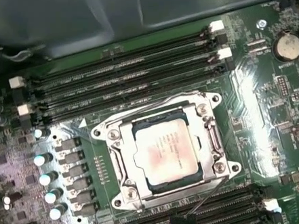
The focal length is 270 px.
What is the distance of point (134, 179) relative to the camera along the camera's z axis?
199mm

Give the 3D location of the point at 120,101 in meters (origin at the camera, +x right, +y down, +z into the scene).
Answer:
(-0.021, -0.008, 0.206)

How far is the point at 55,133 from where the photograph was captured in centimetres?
20.9

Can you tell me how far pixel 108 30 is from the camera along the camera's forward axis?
192mm

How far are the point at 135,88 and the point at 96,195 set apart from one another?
0.285 ft

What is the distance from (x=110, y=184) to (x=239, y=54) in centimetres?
14.2

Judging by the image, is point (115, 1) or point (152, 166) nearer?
point (115, 1)

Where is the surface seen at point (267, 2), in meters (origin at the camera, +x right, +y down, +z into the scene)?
(0.093, -0.087, 0.209)

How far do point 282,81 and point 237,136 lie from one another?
56 mm

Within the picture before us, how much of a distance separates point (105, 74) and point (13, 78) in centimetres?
6.3

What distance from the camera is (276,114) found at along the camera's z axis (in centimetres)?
20.5

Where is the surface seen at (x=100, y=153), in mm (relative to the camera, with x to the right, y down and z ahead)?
(-37, 32, 207)

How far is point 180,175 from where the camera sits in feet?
0.645

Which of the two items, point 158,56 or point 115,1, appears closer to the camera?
point 115,1

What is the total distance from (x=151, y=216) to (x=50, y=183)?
8.0cm

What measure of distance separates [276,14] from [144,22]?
0.106 metres

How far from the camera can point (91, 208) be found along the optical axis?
198 millimetres

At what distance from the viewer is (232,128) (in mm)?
205

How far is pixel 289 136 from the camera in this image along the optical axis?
20.3cm

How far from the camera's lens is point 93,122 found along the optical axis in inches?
8.20
